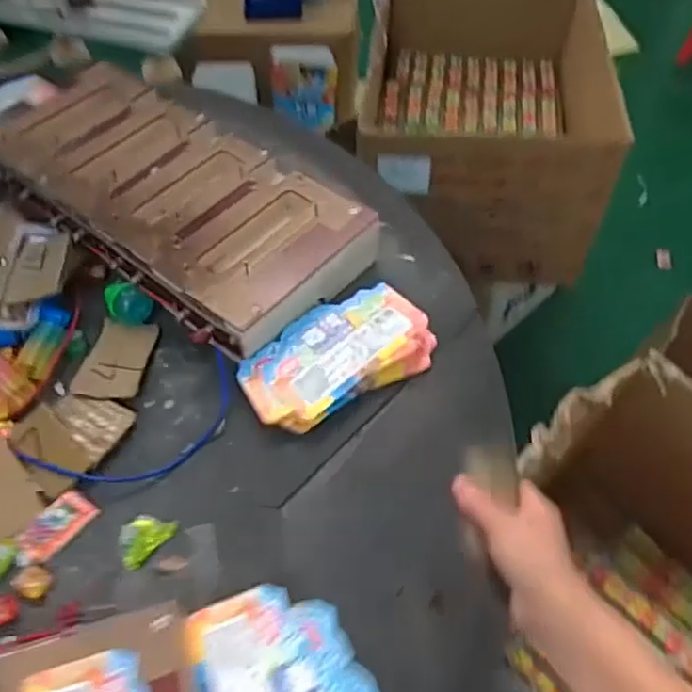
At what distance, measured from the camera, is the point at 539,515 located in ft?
1.54

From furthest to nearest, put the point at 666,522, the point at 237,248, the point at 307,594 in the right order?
1. the point at 666,522
2. the point at 237,248
3. the point at 307,594

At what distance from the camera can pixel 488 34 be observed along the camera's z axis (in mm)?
1501

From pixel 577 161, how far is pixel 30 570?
90.5cm

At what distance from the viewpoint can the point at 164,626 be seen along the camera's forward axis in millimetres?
391

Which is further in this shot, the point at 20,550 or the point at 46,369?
the point at 46,369

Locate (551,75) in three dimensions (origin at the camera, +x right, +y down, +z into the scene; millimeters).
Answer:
(459, -604, 1451)

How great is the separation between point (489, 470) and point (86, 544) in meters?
0.32

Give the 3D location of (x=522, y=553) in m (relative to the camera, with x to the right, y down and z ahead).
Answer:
(0.122, 0.144, 0.444)

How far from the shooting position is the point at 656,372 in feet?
2.35

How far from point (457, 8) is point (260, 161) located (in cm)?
106.8

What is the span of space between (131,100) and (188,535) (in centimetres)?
50.2

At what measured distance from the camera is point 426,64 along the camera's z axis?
1486 mm

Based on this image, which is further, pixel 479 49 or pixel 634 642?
pixel 479 49

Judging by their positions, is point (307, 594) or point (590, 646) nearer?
point (590, 646)

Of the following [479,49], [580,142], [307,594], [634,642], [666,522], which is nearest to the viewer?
[634,642]

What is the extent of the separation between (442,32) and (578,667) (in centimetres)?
143.8

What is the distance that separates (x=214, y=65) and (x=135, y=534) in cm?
173.7

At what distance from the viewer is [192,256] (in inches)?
22.96

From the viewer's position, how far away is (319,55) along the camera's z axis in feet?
5.93

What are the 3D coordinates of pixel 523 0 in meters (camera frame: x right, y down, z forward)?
(0.397, -0.772, 1.453)

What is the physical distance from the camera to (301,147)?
0.73 m

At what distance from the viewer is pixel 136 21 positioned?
51.8 cm
